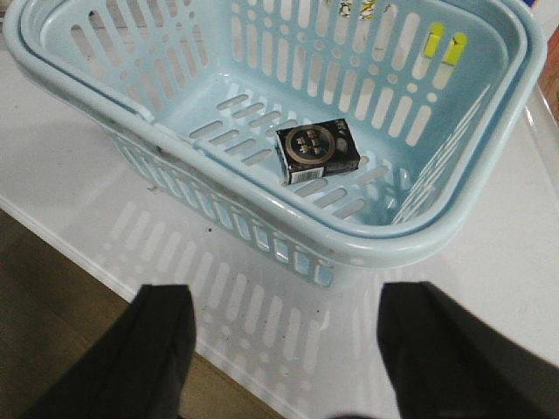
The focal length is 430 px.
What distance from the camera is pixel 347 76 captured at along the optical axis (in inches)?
16.14

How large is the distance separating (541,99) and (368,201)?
244 millimetres

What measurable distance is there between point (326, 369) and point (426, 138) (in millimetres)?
224

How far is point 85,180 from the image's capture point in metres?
0.438

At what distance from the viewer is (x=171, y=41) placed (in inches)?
16.22

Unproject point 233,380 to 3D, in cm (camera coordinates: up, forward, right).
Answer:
(-14.7, 35.2, -3.5)

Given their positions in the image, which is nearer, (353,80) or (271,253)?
(271,253)

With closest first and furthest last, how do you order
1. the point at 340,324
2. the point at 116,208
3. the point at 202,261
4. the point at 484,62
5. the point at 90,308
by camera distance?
the point at 484,62 → the point at 340,324 → the point at 202,261 → the point at 116,208 → the point at 90,308

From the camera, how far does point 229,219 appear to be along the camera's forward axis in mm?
378

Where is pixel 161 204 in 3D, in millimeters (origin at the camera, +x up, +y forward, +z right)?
(-5, 424, -114)

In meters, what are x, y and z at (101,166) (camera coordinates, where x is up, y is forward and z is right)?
(0.034, 0.446, -0.180)

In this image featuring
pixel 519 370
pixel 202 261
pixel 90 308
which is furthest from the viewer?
pixel 90 308

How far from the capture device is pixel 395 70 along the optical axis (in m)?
0.374

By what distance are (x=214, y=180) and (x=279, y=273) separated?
185 millimetres

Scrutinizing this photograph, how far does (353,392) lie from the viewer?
13.58 inches

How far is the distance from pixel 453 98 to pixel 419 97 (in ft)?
0.112

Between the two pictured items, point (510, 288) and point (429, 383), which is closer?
point (429, 383)

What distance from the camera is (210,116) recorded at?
471 mm

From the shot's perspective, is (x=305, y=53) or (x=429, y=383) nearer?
(x=429, y=383)

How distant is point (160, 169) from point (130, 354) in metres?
0.286

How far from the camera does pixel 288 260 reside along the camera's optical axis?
0.359 metres

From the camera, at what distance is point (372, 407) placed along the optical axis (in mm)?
340

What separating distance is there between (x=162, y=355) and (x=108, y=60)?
32.9 centimetres
